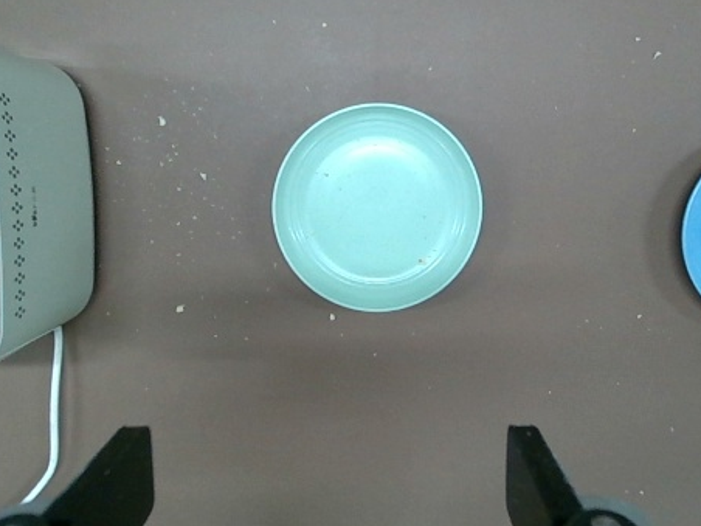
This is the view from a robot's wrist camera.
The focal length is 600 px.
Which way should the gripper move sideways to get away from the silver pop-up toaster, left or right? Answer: Right
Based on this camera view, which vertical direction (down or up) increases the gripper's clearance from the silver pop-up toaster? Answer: Down
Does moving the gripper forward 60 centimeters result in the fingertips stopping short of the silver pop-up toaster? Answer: No
